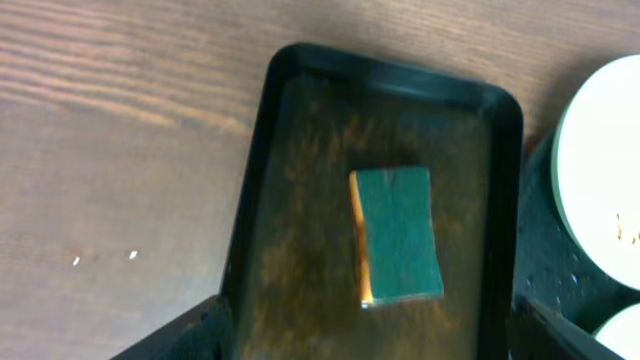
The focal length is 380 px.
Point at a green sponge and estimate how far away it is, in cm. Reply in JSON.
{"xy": [390, 191], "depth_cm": 25.8}
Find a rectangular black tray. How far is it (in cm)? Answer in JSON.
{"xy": [359, 112], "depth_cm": 29.8}
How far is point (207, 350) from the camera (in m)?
0.084
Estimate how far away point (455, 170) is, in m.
0.303
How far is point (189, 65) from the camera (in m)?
0.284
